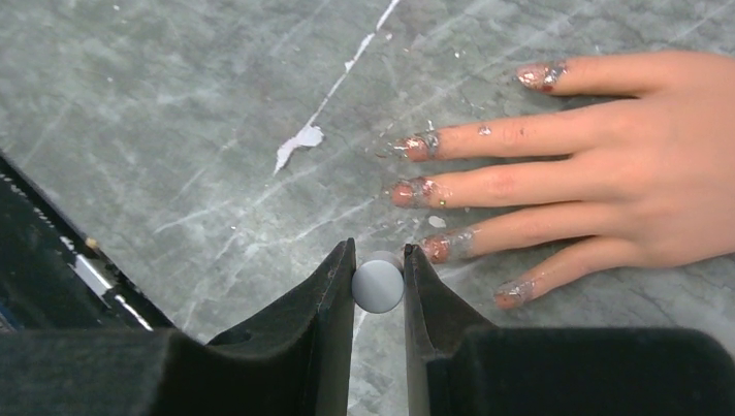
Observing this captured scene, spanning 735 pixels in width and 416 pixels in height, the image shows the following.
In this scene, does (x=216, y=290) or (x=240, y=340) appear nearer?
(x=240, y=340)

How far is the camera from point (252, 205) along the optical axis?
0.244 metres

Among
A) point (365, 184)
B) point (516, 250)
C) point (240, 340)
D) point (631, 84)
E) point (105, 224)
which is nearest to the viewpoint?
point (240, 340)

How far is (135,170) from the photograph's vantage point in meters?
0.268

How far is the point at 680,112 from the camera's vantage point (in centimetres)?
15.7

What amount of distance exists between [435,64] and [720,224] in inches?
5.43

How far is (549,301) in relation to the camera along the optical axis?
7.80 inches

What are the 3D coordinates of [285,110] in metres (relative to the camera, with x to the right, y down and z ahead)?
(-0.043, -0.052, 0.241)

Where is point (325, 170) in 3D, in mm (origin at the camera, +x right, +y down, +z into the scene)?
(-21, -19, 232)

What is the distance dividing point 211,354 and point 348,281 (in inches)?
3.09

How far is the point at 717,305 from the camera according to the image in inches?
7.01

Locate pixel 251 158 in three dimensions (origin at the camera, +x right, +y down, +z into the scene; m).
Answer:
(-0.062, -0.027, 0.246)

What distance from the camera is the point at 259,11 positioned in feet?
0.813

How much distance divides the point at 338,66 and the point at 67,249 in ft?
0.645

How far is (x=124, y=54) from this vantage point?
27.4 centimetres

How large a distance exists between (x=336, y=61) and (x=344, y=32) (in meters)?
0.016

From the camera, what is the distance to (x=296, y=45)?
240 mm

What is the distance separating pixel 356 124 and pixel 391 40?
0.046 metres

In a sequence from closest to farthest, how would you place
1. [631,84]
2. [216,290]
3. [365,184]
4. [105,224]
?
[631,84], [365,184], [216,290], [105,224]

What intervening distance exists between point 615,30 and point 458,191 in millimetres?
104

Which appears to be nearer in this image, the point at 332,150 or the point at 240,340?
the point at 240,340

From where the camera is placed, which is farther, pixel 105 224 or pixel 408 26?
pixel 105 224

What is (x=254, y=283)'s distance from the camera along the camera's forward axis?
24.2cm
